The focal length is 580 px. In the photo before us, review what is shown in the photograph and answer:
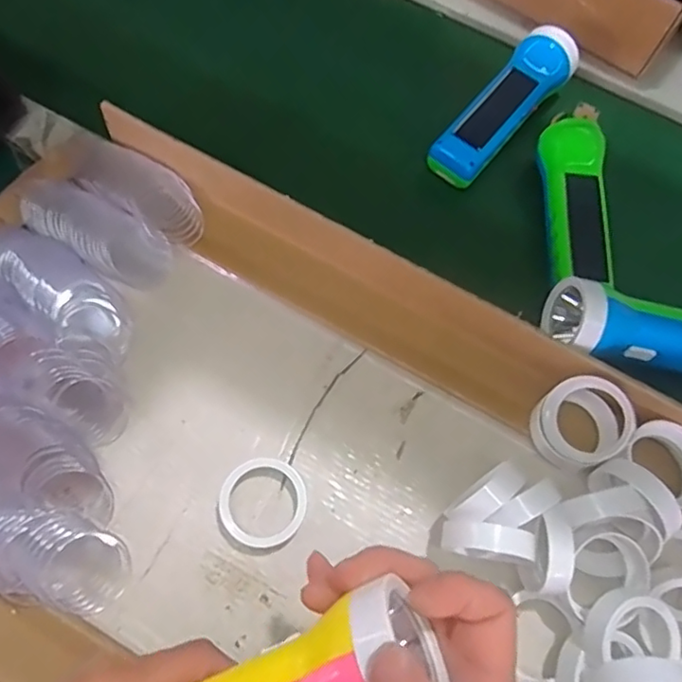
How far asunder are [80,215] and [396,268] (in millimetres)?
226

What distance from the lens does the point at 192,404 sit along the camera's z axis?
393 millimetres

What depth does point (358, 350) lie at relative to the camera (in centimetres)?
41.1

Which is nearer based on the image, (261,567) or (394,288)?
(261,567)

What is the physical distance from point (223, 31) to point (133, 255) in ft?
1.347

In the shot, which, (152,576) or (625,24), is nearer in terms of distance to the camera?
(152,576)

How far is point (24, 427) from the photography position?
348 millimetres

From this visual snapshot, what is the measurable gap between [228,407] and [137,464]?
0.067 m

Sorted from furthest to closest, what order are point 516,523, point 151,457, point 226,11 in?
point 226,11
point 151,457
point 516,523

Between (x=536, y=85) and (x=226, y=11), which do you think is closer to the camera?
(x=536, y=85)

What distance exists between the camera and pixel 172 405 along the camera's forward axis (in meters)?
0.390

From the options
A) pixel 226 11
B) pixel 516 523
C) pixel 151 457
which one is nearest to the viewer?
pixel 516 523

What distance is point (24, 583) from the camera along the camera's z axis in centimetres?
33.2

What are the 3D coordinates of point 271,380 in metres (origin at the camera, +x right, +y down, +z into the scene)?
(-0.048, 0.027, 0.404)

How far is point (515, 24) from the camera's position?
1.876ft

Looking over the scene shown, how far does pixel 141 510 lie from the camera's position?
1.191 ft

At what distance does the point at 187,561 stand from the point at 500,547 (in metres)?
0.186

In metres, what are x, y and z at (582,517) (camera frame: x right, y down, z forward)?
(0.137, 0.100, 0.331)

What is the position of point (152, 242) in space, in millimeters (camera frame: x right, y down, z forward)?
(-136, -71, 422)

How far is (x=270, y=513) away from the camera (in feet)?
1.210

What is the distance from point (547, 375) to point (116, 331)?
0.288m

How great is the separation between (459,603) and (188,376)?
246mm

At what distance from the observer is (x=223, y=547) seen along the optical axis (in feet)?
1.172
